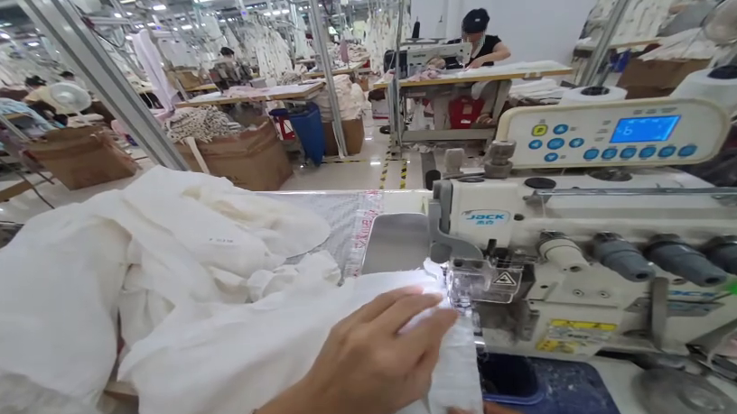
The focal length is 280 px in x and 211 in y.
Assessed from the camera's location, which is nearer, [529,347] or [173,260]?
[529,347]

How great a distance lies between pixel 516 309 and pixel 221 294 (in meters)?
0.355

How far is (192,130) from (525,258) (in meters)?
1.889

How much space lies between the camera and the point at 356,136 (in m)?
2.606

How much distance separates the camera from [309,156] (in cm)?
230.3

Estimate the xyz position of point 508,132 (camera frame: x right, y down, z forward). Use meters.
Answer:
(0.117, -0.082, 0.250)

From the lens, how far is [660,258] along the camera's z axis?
0.197 meters

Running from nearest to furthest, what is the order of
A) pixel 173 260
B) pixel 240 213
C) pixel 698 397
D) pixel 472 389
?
pixel 472 389
pixel 698 397
pixel 173 260
pixel 240 213

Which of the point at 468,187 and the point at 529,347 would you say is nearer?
the point at 468,187

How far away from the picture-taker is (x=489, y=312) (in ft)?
0.895

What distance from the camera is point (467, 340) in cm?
22.5

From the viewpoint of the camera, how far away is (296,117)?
79.56 inches

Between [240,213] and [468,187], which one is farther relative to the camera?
[240,213]

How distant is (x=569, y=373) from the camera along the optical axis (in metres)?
0.288

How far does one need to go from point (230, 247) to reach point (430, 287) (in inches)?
11.43

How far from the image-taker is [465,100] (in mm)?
2525

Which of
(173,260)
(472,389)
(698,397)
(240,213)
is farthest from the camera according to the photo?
(240,213)

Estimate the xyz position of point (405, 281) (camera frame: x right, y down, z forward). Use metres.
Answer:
(0.036, 0.100, 0.284)

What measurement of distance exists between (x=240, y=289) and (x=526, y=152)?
0.393 metres

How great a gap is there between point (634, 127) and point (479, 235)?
0.166 m

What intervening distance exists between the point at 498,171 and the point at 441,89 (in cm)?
212.2

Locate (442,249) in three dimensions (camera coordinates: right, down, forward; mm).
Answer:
(59, 46, 229)

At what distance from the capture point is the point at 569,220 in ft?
0.714
